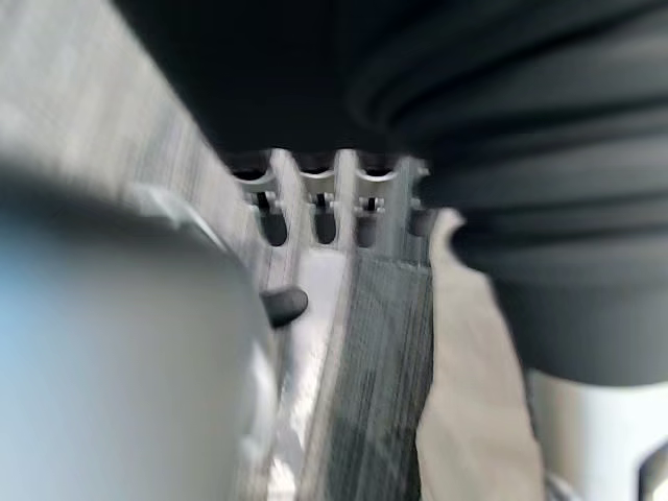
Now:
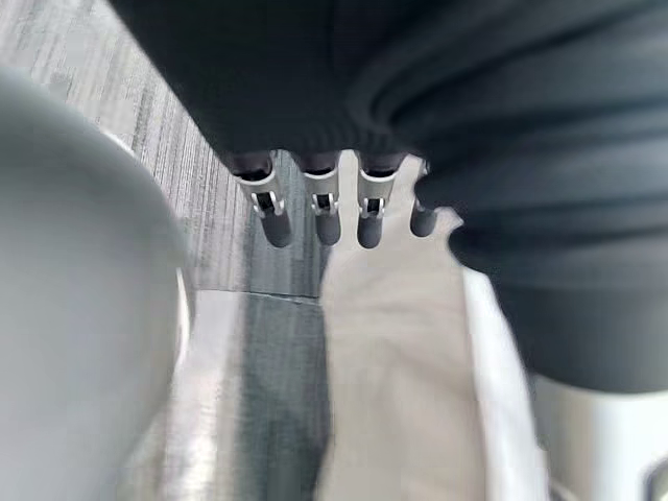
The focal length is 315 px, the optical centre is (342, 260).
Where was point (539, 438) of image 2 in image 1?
on the gripper
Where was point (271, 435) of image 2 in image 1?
[369, 386]
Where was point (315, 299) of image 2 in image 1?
[416, 264]
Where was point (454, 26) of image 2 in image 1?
on the gripper
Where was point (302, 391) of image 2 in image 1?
[399, 351]
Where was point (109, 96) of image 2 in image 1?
hidden
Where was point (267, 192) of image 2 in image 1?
on the gripper
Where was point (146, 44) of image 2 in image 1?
on the gripper
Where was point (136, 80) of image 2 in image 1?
hidden
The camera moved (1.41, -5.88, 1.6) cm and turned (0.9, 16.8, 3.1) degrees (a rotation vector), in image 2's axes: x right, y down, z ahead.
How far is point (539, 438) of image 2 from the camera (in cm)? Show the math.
In image 1: it moves with the camera, so can't triangulate
Depth by eye ≈ 8.7 cm
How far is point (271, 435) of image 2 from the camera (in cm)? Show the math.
In image 1: (369, 386)
Lens distortion: small
Without the rotation = (369, 386) rotated by (-0.9, -16.8, -3.1) degrees = (283, 395)
Parallax in y = 395 - 435 = -40 px
Pixels from centre = 395 - 260 = 135 px
Depth = (focal length · move down - pixels from centre · move ahead) / parallax = (315 · (-5.88) - 135 · 1.6) / (-40) = (-1852.2 - 216) / (-40) = -2068.2 / (-40) = 51.7 cm
